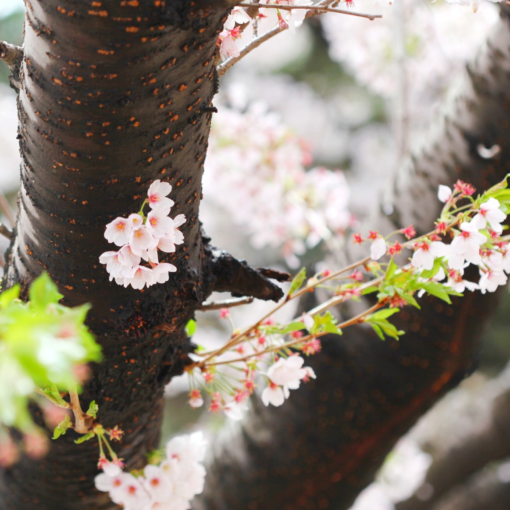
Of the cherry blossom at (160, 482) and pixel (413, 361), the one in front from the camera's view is the cherry blossom at (160, 482).
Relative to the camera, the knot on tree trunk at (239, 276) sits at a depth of 59 centimeters.
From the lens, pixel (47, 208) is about 50 centimeters away.
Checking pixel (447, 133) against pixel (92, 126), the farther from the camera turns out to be pixel (447, 133).
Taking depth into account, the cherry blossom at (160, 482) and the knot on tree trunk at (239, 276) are 20 centimeters apart.
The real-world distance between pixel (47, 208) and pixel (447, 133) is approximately 55 centimeters.
